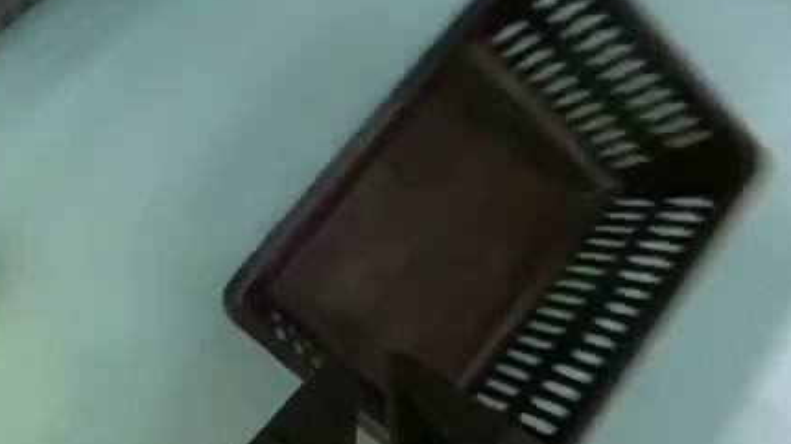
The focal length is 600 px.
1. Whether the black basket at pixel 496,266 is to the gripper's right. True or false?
True
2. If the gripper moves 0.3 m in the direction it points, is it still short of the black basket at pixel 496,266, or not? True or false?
False
